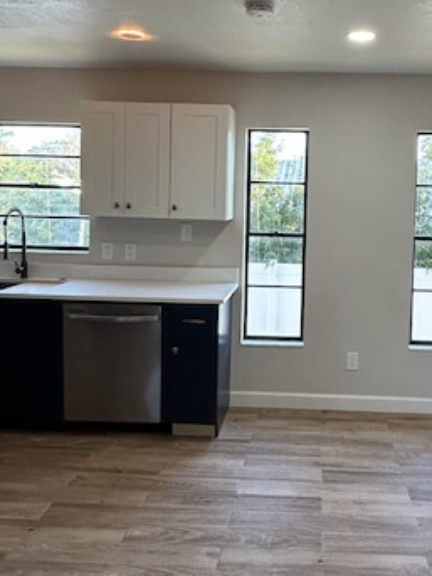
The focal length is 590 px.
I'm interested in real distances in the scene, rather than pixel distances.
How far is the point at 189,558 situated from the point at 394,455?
1561 mm

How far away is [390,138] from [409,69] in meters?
0.50

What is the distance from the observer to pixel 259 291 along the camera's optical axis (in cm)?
451

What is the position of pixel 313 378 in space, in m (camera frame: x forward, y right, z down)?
(4.46, 0.76, 0.65)

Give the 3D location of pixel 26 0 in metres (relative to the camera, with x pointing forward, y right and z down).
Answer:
(2.77, -0.86, -1.35)

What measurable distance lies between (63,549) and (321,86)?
3.21m

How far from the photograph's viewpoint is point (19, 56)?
4.05 m

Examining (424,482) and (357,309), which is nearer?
(424,482)

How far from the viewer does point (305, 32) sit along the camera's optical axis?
3.01 meters

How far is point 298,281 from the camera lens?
443cm

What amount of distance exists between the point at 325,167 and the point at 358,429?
73.5 inches

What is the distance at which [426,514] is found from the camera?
299cm

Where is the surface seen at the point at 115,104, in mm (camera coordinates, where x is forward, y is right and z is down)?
(4045, -655, -1266)

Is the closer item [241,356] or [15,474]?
[15,474]

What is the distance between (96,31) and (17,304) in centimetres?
179

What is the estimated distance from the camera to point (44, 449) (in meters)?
3.92

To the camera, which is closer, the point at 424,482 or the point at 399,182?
the point at 424,482

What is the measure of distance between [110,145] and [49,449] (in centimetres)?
197

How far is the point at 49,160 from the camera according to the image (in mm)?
4548

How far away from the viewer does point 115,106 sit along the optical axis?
13.2ft

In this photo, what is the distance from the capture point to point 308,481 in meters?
3.40
